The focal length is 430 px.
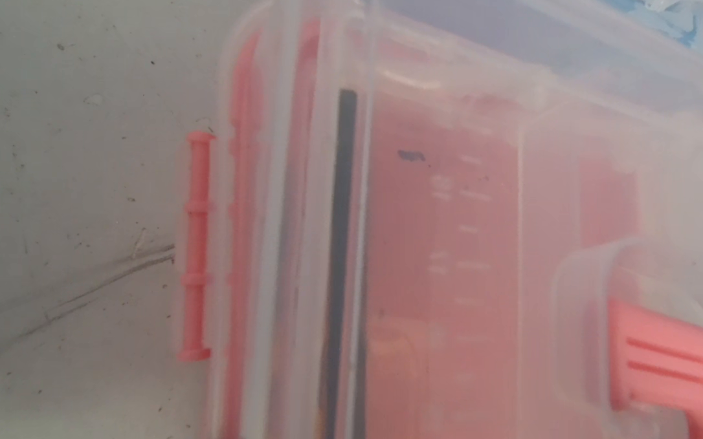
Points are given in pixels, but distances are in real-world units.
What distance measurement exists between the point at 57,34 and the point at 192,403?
12.5 cm

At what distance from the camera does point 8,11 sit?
0.161 metres

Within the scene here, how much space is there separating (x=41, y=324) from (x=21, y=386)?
18 millimetres

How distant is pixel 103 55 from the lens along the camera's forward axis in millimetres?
168

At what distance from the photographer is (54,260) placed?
15.7cm

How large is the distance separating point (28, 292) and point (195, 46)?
0.312 feet

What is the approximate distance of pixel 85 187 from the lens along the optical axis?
162mm

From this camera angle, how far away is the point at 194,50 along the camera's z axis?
177mm

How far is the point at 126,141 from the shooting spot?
0.167 metres

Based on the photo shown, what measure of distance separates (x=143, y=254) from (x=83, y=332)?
2.8 centimetres

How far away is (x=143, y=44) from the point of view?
172mm

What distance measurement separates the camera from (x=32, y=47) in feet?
0.532

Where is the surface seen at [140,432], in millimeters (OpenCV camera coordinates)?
(-68, 67, 159)

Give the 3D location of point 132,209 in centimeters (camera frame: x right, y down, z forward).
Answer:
(-7.3, -0.3, 16.5)

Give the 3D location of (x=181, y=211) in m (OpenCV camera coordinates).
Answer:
(-0.058, -0.002, 0.167)

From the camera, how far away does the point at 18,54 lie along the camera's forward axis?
16.1cm

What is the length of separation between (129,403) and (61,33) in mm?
118
